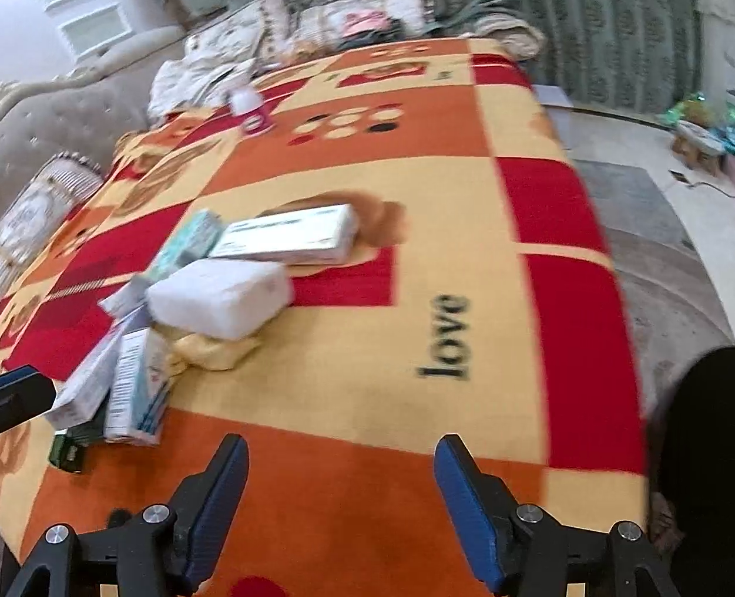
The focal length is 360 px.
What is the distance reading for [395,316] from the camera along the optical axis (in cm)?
20.4

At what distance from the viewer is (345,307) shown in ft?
0.712

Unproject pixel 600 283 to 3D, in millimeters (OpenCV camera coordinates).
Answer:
(141, -14, 188)

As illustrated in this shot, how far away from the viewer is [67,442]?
169mm

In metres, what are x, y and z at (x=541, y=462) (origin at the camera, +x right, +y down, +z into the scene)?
(0.077, 0.068, 0.133)

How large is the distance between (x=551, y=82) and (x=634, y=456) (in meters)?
2.055

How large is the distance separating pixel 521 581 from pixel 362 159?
352 mm

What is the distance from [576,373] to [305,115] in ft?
1.649

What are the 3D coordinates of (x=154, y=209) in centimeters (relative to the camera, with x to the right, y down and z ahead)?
(-28.1, -13.1, 42.1)

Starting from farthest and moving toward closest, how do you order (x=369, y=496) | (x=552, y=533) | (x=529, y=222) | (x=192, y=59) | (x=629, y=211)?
(x=192, y=59), (x=629, y=211), (x=529, y=222), (x=369, y=496), (x=552, y=533)

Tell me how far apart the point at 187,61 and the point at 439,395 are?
80.45 inches

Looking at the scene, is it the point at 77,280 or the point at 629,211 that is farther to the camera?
the point at 629,211

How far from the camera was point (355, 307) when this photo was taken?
8.47 inches

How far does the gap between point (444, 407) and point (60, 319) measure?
0.433 meters

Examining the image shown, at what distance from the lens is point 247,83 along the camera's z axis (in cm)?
44.3

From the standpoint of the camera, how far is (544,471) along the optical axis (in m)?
0.130

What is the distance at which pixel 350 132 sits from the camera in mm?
401

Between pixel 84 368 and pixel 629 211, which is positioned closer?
pixel 84 368

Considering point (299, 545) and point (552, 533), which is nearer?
point (552, 533)

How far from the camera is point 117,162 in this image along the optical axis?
850mm

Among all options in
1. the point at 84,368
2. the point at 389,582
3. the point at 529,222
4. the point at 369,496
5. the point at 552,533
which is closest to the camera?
the point at 552,533

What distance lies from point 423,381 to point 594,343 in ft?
0.314

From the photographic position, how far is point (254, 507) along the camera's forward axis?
0.146 m
